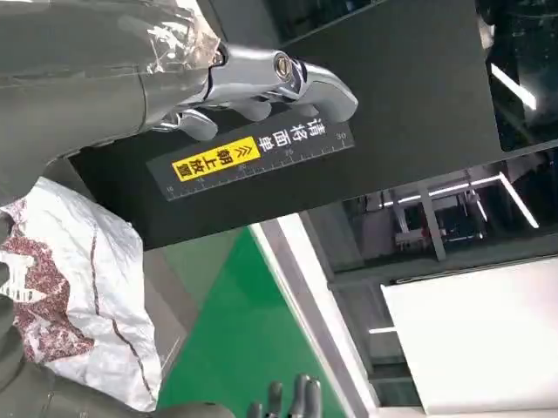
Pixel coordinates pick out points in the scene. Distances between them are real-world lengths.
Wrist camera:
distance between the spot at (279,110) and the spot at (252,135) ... 0.04 metres
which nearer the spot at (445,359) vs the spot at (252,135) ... the spot at (252,135)
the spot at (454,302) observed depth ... 2.81 metres
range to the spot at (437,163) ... 0.32 metres
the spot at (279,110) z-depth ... 0.33 metres
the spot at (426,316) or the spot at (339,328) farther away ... the spot at (339,328)
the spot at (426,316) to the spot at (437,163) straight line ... 2.91 metres
